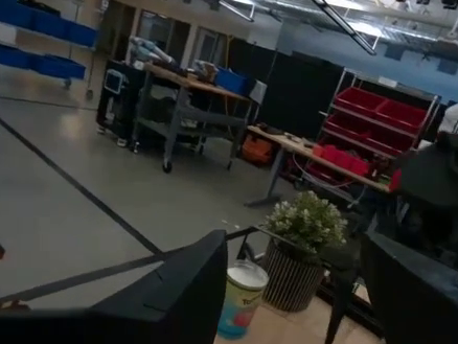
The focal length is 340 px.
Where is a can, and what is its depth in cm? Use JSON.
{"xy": [245, 275], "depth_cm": 49.7}
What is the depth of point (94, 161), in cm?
330.9
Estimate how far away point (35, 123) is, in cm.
372.3
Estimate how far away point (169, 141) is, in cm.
380.1
